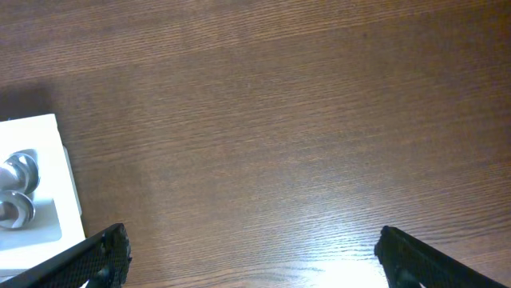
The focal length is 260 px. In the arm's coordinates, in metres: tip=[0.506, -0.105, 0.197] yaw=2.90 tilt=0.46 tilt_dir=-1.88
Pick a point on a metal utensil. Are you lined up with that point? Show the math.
Metal utensil: pixel (17, 205)
Going straight down, the gripper lands at: (248, 178)
Error right in the picture ≈ -0.224 m
Error up in the picture ≈ -0.021 m
Picture right, in the arm's axes = (cos(yaw), sin(yaw)) = (cos(2.90), sin(2.90)) = (-0.971, 0.239)
Picture up, in the arm's axes = (-sin(yaw), cos(yaw)) = (-0.239, -0.971)
Move = error right × picture right + error up × picture up = -0.224 × (-0.971, 0.239) + (-0.021) × (-0.239, -0.971) = (0.223, -0.033) m
Target = tip + move = (0.506, -0.105) + (0.223, -0.033) = (0.729, -0.138) m
Length of the move = √(0.223² + (-0.033)²) = 0.225 m
Lined up (within 0.02 m)? 0.225 ≥ 0.02, so no
